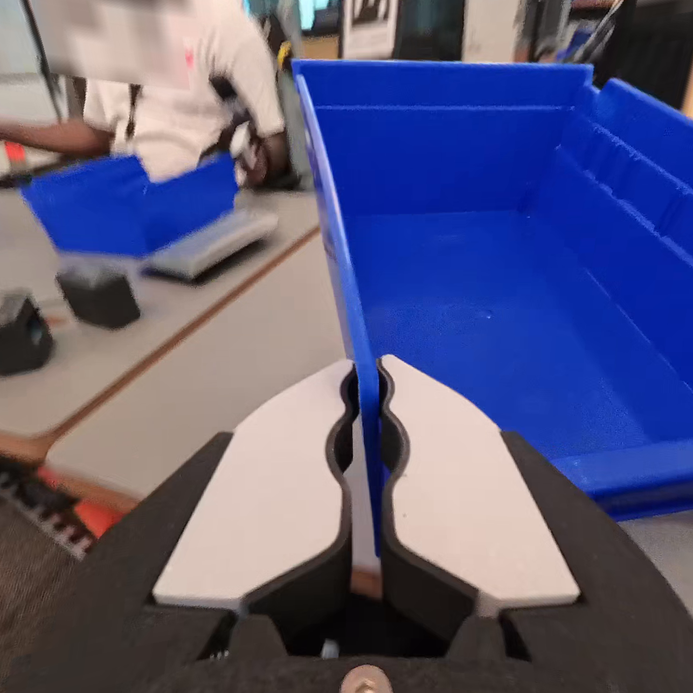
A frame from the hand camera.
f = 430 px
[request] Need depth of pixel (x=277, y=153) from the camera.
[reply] 1236 mm.
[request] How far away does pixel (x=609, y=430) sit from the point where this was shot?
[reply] 206 mm.
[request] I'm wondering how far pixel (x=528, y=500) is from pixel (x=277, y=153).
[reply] 1294 mm.
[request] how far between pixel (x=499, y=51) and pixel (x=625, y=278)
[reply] 5659 mm.
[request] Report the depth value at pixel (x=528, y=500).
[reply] 74 mm.
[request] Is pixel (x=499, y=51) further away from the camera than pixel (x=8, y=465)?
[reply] Yes.
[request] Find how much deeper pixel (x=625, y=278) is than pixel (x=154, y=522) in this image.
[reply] 197 mm.
